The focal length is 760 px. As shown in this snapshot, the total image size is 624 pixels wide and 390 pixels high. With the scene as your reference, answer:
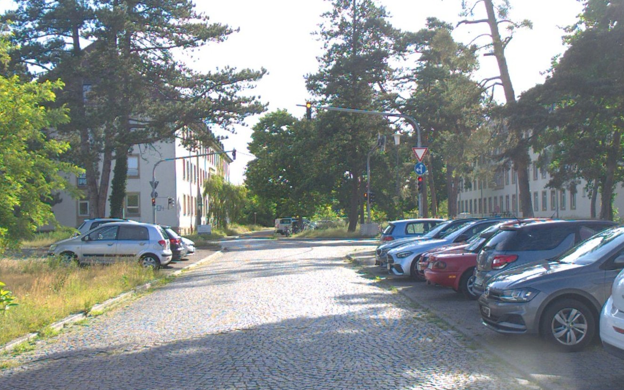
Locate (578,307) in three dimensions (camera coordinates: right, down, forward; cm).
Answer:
(315, 127, 896)

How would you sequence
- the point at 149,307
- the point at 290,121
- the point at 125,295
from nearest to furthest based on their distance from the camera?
the point at 149,307 < the point at 125,295 < the point at 290,121

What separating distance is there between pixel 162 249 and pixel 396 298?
406 inches

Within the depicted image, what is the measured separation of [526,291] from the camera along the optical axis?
30.0ft

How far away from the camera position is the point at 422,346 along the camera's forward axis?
9109 mm

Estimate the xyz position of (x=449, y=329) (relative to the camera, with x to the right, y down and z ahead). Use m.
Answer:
(2.01, 1.88, 11.06)

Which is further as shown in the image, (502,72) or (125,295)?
(502,72)

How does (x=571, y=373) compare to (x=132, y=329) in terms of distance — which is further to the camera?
(x=132, y=329)

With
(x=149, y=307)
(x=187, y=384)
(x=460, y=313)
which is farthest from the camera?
(x=149, y=307)

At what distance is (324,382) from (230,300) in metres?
7.38

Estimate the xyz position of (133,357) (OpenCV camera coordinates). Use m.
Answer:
(-2.02, 1.76, 8.56)

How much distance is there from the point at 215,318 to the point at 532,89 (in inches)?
685

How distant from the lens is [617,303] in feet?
24.0

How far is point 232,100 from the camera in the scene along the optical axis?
4353cm

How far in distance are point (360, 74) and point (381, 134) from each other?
518 cm

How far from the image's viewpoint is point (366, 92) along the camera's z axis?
6383 cm

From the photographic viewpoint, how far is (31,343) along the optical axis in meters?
10.2

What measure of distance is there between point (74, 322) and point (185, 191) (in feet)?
219

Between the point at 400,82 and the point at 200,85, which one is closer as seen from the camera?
the point at 200,85

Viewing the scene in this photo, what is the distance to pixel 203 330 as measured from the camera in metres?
10.7

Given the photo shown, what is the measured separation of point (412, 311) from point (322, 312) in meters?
1.77

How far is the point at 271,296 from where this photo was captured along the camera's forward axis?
1524 centimetres

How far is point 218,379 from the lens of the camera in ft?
23.6
